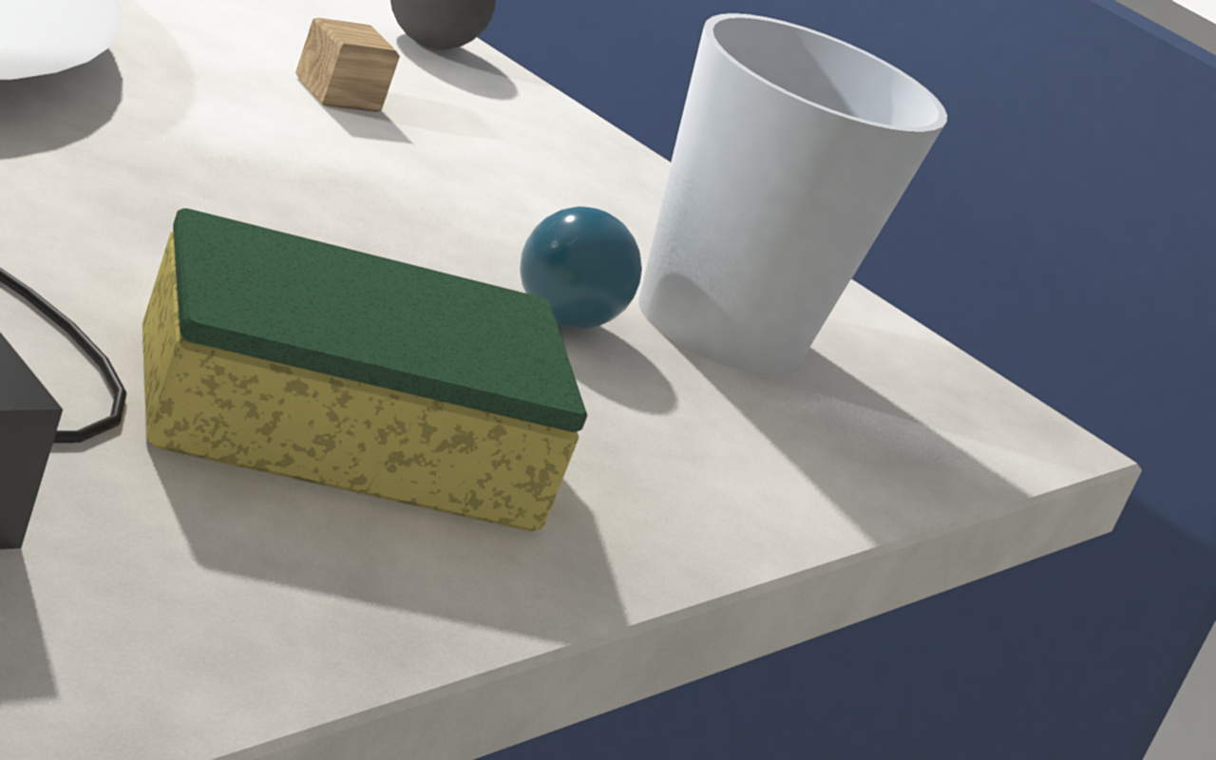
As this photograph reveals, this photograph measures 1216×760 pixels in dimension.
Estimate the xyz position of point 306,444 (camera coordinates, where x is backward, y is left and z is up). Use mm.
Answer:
(-709, 80, -17)

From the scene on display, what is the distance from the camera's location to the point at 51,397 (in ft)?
2.051

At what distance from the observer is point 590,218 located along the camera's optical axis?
33.55 inches

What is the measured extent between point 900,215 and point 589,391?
12.66 inches

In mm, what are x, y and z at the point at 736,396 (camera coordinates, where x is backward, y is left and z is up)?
(-868, -42, -5)

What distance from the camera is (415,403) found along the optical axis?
2.325ft

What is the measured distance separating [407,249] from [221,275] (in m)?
0.168

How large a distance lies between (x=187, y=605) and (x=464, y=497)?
0.349ft

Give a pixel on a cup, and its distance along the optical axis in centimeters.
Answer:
[778,188], 85.3 centimeters

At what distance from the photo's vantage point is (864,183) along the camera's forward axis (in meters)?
0.855

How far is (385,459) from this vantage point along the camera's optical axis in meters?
0.715

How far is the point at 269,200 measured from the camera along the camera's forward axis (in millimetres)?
876

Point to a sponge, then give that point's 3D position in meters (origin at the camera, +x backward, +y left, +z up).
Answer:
[357, 372], at (-0.701, 0.066, 0.002)

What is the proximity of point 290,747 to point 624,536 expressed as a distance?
0.557 feet

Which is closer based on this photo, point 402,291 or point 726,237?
point 402,291

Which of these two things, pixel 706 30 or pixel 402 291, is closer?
pixel 402 291

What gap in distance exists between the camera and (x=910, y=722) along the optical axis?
1145 mm

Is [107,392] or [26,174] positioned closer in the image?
[107,392]

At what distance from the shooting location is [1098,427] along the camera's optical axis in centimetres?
107.2
